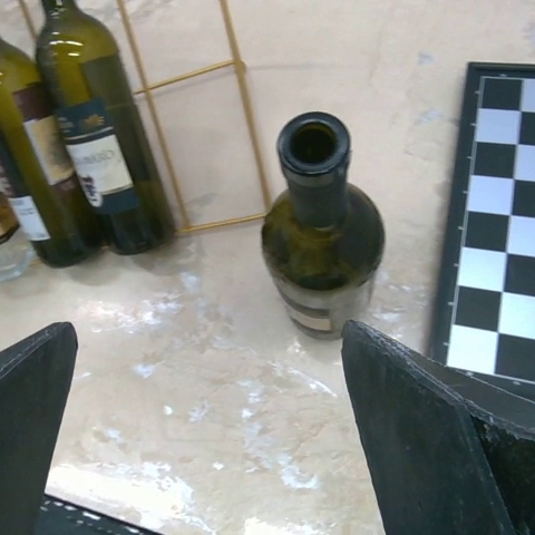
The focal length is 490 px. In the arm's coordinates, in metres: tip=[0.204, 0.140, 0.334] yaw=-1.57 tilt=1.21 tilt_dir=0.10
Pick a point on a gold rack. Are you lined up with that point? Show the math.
Gold rack: at (231, 222)
Where the gripper would land if it went straight down: (296, 433)
Error right in the picture ≈ -0.051 m
Error up in the picture ≈ 0.210 m
Picture right, in the arm's axes = (cos(yaw), sin(yaw)) = (cos(-1.57), sin(-1.57)) = (0.001, -1.000)
Picture up, in the arm's axes = (-sin(yaw), cos(yaw)) = (1.000, 0.001)
Move = error right × picture right + error up × picture up = -0.051 × (0.001, -1.000) + 0.210 × (1.000, 0.001) = (0.210, 0.051) m
New position = tip + move = (0.204, 0.140) + (0.210, 0.051) = (0.414, 0.191) m
Length of the move = √(0.210² + 0.051²) = 0.216 m
Lined up (within 0.02 m)? 0.216 ≥ 0.02, so no
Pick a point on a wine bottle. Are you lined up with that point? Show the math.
Wine bottle: at (5, 94)
Where the gripper would land if it went straight down: (296, 433)
Error right in the picture ≈ -0.210 m
Error up in the picture ≈ 0.266 m
Picture right, in the arm's axes = (cos(yaw), sin(yaw)) = (cos(-1.57), sin(-1.57)) = (0.001, -1.000)
Picture up, in the arm's axes = (-sin(yaw), cos(yaw)) = (1.000, 0.001)
Move = error right × picture right + error up × picture up = -0.210 × (0.001, -1.000) + 0.266 × (1.000, 0.001) = (0.266, 0.210) m
New position = tip + move = (0.204, 0.140) + (0.266, 0.210) = (0.470, 0.350) m
Length of the move = √(0.266² + 0.210²) = 0.339 m
Lined up (within 0.02 m)? 0.339 ≥ 0.02, so no
